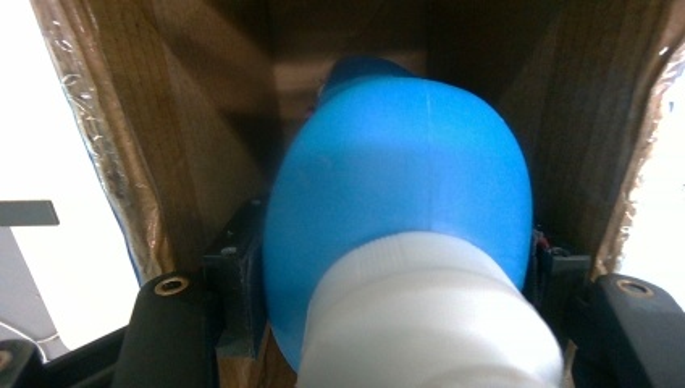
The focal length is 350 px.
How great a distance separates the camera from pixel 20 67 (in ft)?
0.724

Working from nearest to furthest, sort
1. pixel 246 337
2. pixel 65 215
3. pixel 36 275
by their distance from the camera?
pixel 246 337, pixel 65 215, pixel 36 275

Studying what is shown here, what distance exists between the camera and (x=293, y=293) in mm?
72

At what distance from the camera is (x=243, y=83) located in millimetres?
131

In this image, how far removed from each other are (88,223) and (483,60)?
0.942 feet

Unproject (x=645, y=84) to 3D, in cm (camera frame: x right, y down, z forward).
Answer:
(4.5, -1.6, 5.1)

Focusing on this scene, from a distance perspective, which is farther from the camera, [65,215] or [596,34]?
[65,215]

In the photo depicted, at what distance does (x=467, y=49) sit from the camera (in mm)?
134

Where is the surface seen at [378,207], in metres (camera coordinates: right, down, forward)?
(0.007, 0.002, 0.065)

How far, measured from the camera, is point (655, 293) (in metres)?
0.062

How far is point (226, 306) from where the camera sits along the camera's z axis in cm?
6.9

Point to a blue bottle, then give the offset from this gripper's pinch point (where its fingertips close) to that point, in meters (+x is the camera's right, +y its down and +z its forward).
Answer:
[404, 201], offset (0.002, -0.006, -0.049)

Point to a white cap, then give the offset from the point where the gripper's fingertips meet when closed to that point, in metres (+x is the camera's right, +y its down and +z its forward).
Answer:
[428, 316], offset (0.002, 0.009, -0.066)

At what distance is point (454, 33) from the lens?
157 millimetres

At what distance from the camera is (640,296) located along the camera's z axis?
6.1 centimetres

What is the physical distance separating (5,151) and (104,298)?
12.9 cm

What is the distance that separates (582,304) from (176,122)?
8.7 centimetres

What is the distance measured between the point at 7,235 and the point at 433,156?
0.347 m

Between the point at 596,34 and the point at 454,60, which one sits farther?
the point at 454,60
